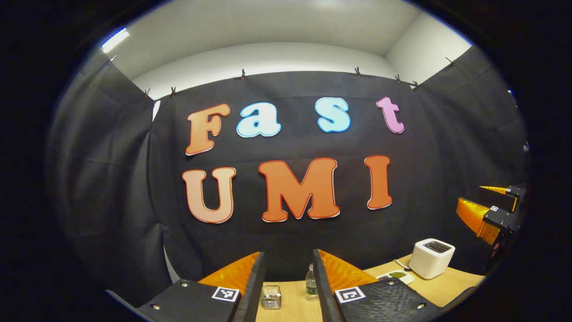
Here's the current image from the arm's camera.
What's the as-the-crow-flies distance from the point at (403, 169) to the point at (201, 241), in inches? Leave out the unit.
34.4
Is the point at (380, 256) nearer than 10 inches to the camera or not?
No.
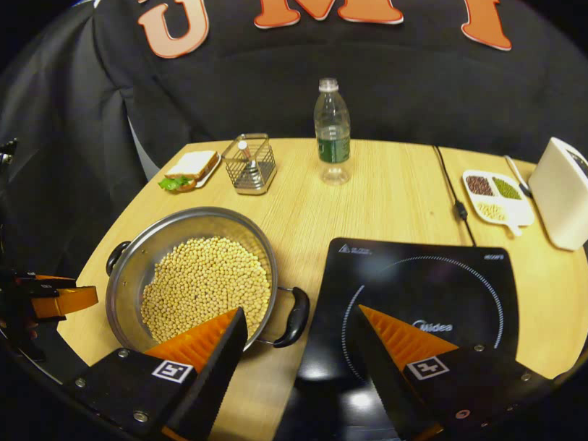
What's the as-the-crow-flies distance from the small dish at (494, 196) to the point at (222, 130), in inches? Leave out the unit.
27.3
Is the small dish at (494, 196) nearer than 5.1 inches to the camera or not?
No.
